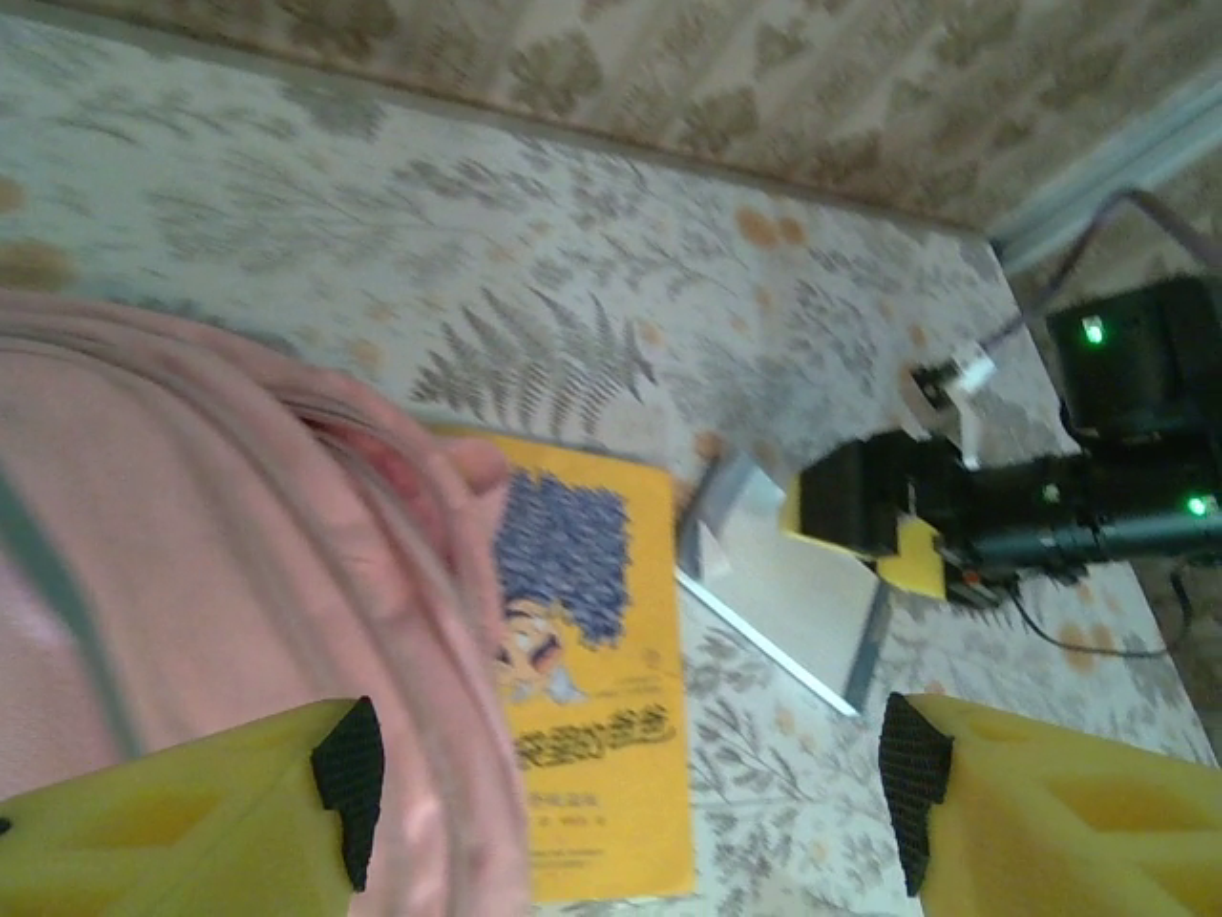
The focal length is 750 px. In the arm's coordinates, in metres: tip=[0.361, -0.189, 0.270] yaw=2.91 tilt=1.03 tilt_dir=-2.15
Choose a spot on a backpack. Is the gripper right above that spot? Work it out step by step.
Backpack: at (193, 614)
Where the gripper would land: (312, 814)
Error right in the picture: about -0.055 m
Error up in the picture: about 0.043 m
Picture right, in the arm's axes = (cos(yaw), sin(yaw)) = (cos(2.91), sin(2.91)) = (-0.973, 0.230)
Picture up, in the arm's axes = (-sin(yaw), cos(yaw)) = (-0.230, -0.973)
Move = error right * picture right + error up * picture up = -0.055 * (-0.973, 0.230) + 0.043 * (-0.230, -0.973) = (0.044, -0.054) m
New position = tip + move = (0.361, -0.189) + (0.044, -0.054) = (0.405, -0.243) m
Length of the move = sqrt(0.044^2 + (-0.054)^2) = 0.070 m
Lined up (within 0.02 m)? 0.070 >= 0.02, so no
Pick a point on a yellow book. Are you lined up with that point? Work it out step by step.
Yellow book: at (573, 631)
Where the gripper would land: (312, 814)
Error right in the picture: about 0.104 m
Error up in the picture: about 0.082 m
Picture right, in the arm's axes = (cos(yaw), sin(yaw)) = (cos(2.91), sin(2.91)) = (-0.973, 0.230)
Picture up, in the arm's axes = (-sin(yaw), cos(yaw)) = (-0.230, -0.973)
Move = error right * picture right + error up * picture up = 0.104 * (-0.973, 0.230) + 0.082 * (-0.230, -0.973) = (-0.120, -0.056) m
New position = tip + move = (0.361, -0.189) + (-0.120, -0.056) = (0.241, -0.245) m
Length of the move = sqrt((-0.120)^2 + (-0.056)^2) = 0.132 m
Lined up (within 0.02 m)? 0.132 >= 0.02, so no
